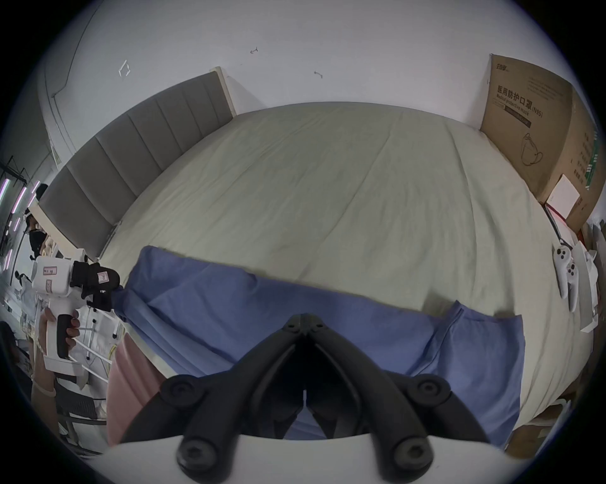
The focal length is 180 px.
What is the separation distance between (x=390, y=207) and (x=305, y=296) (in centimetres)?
19.5

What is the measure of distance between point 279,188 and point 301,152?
14.5 cm

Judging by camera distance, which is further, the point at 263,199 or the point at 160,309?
the point at 263,199

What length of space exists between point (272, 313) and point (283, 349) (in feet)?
0.417

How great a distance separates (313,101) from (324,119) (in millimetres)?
409

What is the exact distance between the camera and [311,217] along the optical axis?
0.276 m

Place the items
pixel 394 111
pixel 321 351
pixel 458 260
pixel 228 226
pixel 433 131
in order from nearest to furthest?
pixel 321 351 → pixel 458 260 → pixel 228 226 → pixel 433 131 → pixel 394 111

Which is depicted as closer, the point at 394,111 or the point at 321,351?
the point at 321,351

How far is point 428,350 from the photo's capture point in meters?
0.130

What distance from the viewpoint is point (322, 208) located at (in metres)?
0.283

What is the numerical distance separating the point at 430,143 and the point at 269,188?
480mm

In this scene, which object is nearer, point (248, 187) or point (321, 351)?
point (321, 351)

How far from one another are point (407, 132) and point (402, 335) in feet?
1.862

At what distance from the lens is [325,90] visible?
716mm

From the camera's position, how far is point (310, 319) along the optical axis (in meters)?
0.098

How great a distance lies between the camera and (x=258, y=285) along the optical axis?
0.699 feet

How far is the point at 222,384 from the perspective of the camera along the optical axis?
0.142 ft

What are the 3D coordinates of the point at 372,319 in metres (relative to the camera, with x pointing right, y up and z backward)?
(0.073, -0.081, -0.168)

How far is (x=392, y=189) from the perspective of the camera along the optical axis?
0.287 meters

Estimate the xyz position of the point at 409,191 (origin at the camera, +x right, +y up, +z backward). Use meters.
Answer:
(0.194, 0.093, -0.280)

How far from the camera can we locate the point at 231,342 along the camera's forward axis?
0.563 ft

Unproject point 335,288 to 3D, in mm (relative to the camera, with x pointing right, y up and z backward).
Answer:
(39, -55, -205)

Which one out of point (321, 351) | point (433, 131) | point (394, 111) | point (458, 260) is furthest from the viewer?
point (394, 111)
